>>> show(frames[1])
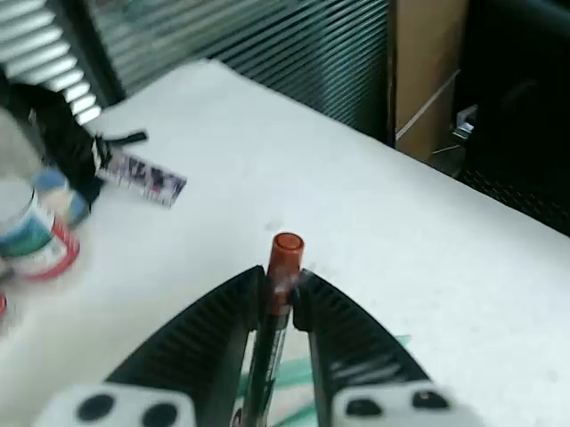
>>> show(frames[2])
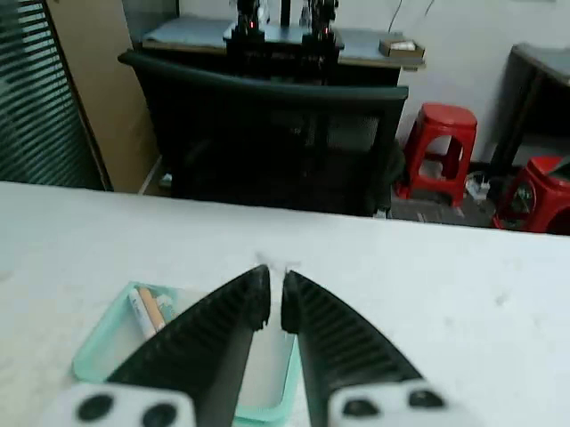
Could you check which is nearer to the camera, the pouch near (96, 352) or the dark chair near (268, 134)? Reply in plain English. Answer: From the camera's viewpoint, the closer of the pouch near (96, 352) and the dark chair near (268, 134) is the pouch.
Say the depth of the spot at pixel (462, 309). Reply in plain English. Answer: Relative to the camera, the spot at pixel (462, 309) sits at a depth of 19.4 inches.
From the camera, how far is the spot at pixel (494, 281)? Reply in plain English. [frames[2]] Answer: The distance from the camera to the spot at pixel (494, 281) is 21.2 inches.
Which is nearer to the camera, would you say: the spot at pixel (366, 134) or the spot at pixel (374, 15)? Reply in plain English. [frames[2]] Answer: Of the spot at pixel (366, 134) and the spot at pixel (374, 15), the lower depth value goes to the spot at pixel (366, 134).
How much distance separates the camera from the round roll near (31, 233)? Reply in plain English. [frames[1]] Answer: From the lens, the round roll near (31, 233) is about 14.4 inches away.
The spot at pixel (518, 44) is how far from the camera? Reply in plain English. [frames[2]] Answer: The distance from the camera to the spot at pixel (518, 44) is 75.7 inches.
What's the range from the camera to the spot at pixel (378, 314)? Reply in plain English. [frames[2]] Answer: The depth at the spot at pixel (378, 314) is 18.8 inches.
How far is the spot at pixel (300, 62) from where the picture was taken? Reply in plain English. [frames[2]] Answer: The estimated depth of the spot at pixel (300, 62) from the camera is 49.7 inches.
